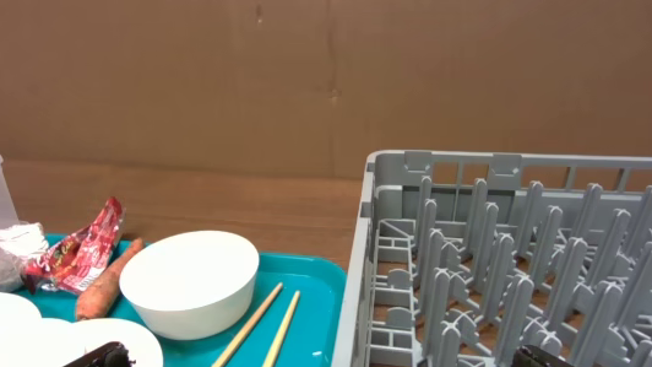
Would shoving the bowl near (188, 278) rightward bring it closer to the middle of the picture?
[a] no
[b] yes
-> b
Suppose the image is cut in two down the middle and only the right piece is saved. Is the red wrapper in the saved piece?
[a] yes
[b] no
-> b
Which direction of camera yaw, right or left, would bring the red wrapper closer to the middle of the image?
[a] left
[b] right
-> a
